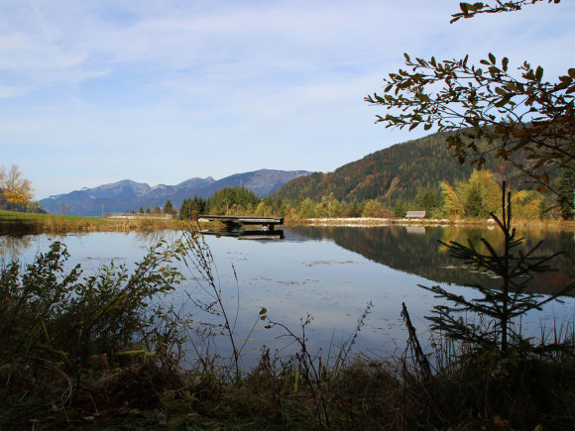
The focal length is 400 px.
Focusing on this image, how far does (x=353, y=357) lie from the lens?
4.26m

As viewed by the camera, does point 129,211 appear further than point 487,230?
Yes

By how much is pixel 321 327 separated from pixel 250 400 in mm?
2893

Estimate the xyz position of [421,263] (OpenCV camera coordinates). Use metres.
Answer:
(4.04, 1.44, 12.27)

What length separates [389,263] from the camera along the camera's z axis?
1237 centimetres

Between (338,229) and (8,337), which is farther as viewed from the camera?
(338,229)

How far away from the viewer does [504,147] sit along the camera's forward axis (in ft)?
8.52

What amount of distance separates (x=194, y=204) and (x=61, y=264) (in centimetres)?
6040

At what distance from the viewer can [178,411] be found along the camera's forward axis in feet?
7.79

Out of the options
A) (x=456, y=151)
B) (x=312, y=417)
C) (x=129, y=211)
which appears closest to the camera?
(x=312, y=417)

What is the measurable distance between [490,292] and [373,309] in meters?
3.96

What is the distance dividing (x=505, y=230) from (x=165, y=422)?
245 cm

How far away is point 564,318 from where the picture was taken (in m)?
5.77

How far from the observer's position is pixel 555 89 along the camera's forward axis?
7.15 ft

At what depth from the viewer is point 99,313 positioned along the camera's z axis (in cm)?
362

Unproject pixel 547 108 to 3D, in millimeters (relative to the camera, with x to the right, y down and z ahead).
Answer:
(1443, -594, 2286)

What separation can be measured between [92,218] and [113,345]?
34662mm

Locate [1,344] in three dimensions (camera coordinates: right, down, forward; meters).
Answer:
(-2.22, 1.00, 3.05)

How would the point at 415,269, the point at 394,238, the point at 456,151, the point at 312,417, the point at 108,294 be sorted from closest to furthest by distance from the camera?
the point at 312,417, the point at 456,151, the point at 108,294, the point at 415,269, the point at 394,238

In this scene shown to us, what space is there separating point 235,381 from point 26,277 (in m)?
2.23

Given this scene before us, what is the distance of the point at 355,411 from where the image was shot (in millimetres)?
2524

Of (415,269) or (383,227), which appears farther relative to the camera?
(383,227)

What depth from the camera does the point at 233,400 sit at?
2.69 m
